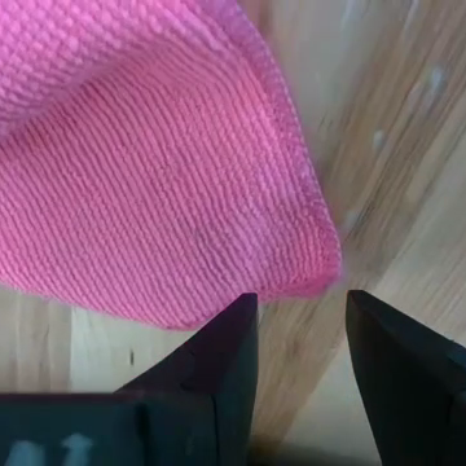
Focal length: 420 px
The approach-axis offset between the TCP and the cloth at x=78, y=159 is 0.6 cm.
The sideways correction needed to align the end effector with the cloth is 5.5 cm left.
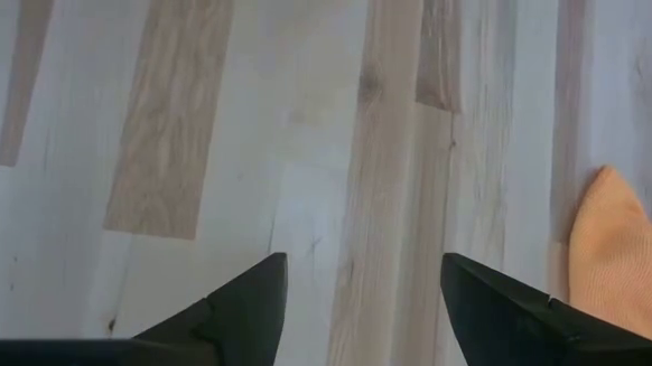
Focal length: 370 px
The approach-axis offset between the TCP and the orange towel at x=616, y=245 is 15.2 cm.
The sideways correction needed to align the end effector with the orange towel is 20.8 cm right.
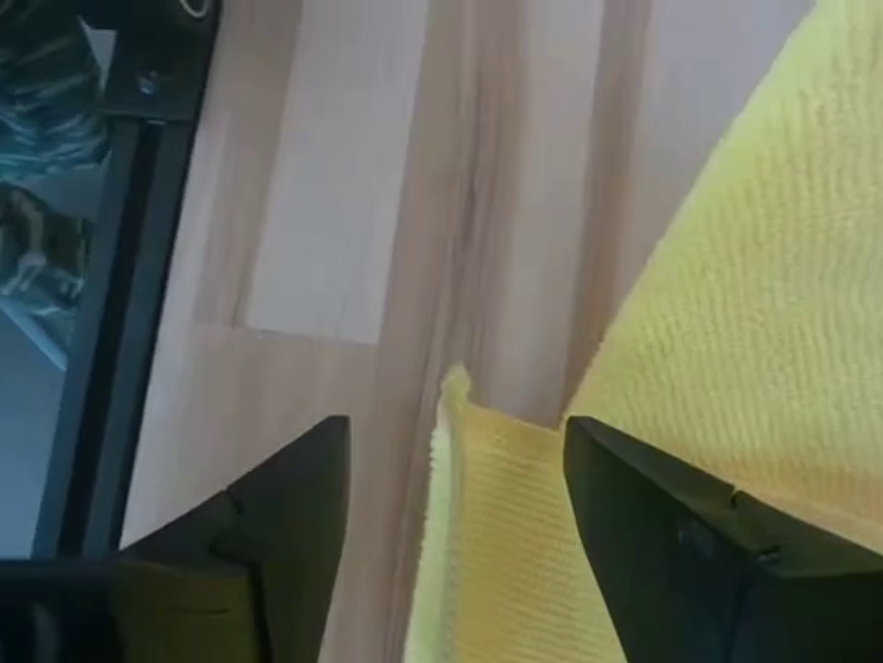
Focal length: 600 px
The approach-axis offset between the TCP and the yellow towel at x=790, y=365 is 1.7 cm.
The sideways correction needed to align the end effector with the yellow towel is 7.0 cm right.
